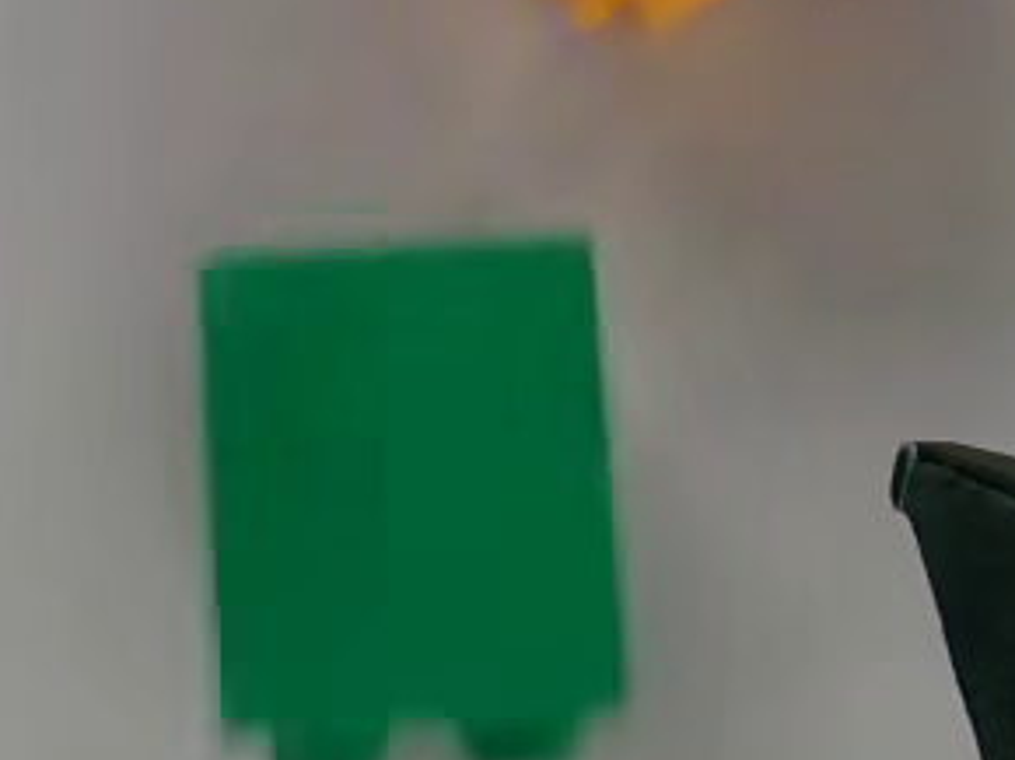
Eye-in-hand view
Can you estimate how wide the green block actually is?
31 millimeters

